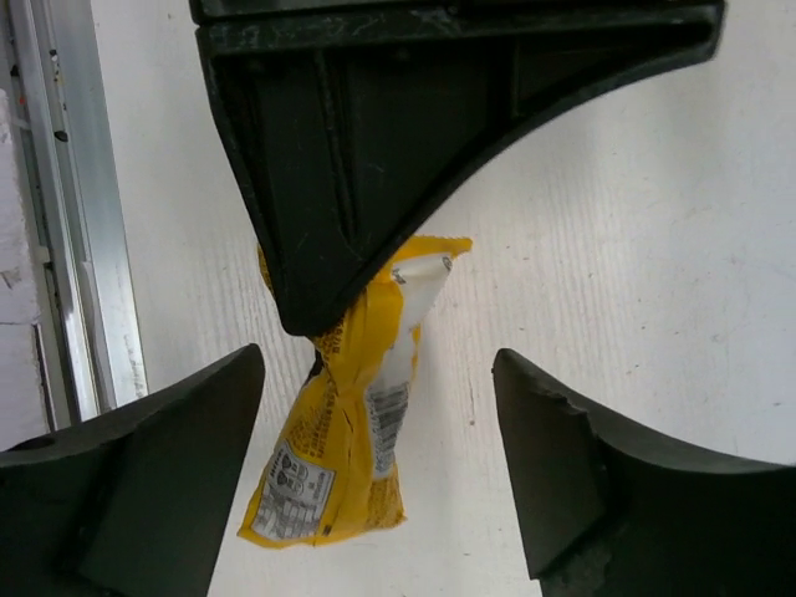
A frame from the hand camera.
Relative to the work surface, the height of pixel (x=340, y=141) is 13.1 centimeters.
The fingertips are 8.9 centimeters off the work surface.
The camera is 23.8 centimeters above the work surface.
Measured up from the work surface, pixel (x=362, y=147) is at 12.8 centimeters.
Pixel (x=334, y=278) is 11.0 centimeters above the work surface.
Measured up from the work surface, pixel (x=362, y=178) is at 12.4 centimeters.
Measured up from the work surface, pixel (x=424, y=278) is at 9.3 centimeters.
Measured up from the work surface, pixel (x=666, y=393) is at 0.0 centimeters.
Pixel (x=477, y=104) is 13.6 centimeters above the work surface.
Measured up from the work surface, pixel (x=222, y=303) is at 0.0 centimeters.
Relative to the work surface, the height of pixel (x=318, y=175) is 12.6 centimeters.
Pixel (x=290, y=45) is 14.8 centimeters above the work surface.
